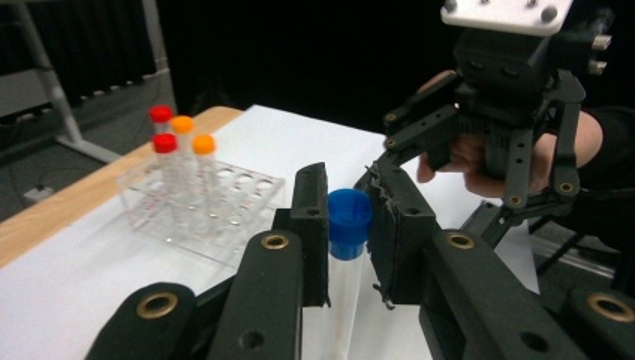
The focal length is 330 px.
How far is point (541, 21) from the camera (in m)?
0.150
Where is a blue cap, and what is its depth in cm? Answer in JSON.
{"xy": [349, 201], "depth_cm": 10.0}
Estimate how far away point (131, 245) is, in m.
0.350
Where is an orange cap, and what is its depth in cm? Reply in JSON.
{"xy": [204, 144], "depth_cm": 30.1}
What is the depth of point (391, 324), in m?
0.294
